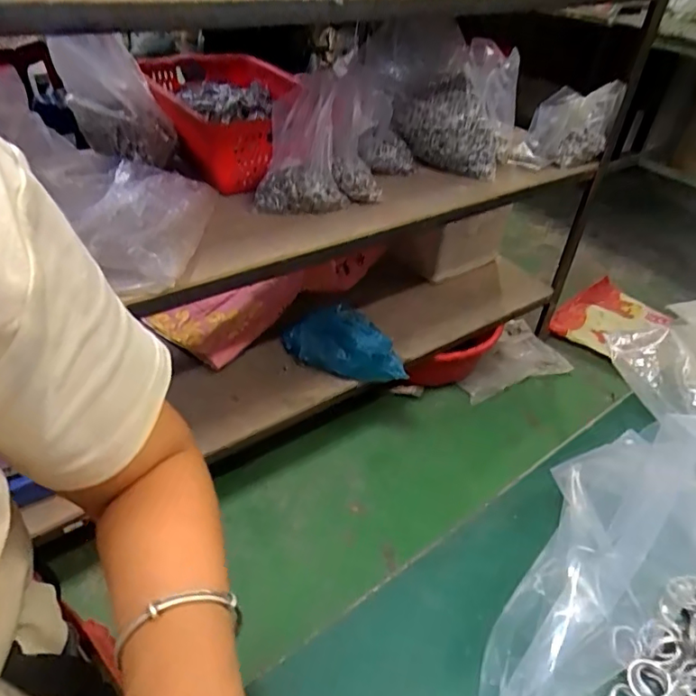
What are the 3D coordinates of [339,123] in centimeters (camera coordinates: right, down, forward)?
(-1.5, -39.5, 92.9)

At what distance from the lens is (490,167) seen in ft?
3.447

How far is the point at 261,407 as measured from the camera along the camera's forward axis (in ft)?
3.489

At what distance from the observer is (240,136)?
3.169 feet

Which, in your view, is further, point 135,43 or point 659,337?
point 135,43

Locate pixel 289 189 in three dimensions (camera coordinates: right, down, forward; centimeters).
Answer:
(-10.4, -28.2, 94.5)

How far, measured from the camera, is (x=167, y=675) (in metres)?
0.225

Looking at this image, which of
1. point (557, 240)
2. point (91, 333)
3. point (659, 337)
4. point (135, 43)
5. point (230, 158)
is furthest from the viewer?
point (557, 240)

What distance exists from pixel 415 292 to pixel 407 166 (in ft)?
0.993

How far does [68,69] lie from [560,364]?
1389 millimetres

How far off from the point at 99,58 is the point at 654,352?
1.049 meters

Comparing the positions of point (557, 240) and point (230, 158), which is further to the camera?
point (557, 240)

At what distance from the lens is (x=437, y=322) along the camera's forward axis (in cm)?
122.1

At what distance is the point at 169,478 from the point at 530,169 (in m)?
1.032

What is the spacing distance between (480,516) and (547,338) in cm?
133.2

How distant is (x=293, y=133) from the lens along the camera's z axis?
103.4 centimetres

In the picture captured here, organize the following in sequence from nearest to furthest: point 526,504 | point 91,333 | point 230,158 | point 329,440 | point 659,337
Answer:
point 91,333, point 526,504, point 659,337, point 230,158, point 329,440

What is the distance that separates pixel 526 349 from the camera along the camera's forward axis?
5.165 feet

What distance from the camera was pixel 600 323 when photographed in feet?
5.436

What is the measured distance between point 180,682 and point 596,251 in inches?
78.48

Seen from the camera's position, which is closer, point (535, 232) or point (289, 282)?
point (289, 282)

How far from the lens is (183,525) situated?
306 millimetres

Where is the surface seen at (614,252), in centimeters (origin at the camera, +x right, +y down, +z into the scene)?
(93.8, -33.5, 186.3)
